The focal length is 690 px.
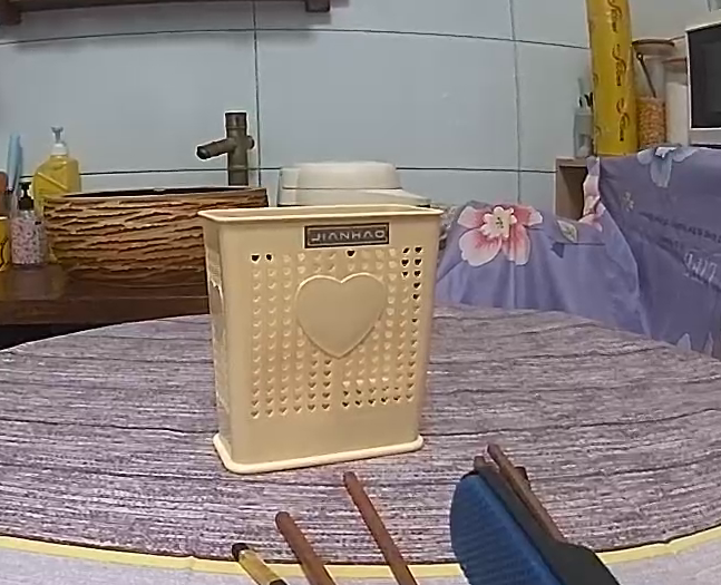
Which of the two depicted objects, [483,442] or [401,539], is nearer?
[401,539]

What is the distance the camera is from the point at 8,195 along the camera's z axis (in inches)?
48.70

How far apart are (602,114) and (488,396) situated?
3.293 ft

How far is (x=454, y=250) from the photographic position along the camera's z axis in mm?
1057

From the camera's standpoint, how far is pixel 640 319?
1.125 meters

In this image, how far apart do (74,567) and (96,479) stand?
0.320 ft

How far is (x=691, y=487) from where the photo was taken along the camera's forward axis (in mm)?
376

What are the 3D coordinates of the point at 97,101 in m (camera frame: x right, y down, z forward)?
(-0.532, -0.400, 1.305)

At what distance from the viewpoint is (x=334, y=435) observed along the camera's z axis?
1.380ft

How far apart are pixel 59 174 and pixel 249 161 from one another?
1.253ft

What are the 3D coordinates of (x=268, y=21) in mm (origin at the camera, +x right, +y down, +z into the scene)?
(-174, -569, 1356)

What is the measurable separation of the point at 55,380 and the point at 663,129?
1228 millimetres

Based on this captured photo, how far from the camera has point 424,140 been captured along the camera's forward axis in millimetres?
1471

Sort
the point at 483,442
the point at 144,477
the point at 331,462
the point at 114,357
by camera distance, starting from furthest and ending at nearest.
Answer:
the point at 114,357
the point at 483,442
the point at 331,462
the point at 144,477

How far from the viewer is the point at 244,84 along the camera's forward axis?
1.367m

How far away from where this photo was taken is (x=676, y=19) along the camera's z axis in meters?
1.287

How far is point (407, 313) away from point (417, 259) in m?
0.034

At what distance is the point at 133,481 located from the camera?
377mm

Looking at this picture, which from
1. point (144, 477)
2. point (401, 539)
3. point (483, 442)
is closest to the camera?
point (401, 539)

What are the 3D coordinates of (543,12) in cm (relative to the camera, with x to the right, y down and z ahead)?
(46.0, -63.7, 148.3)

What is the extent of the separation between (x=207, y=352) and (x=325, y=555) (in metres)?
0.372

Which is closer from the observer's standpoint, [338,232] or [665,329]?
[338,232]

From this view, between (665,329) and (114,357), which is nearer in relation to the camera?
(114,357)
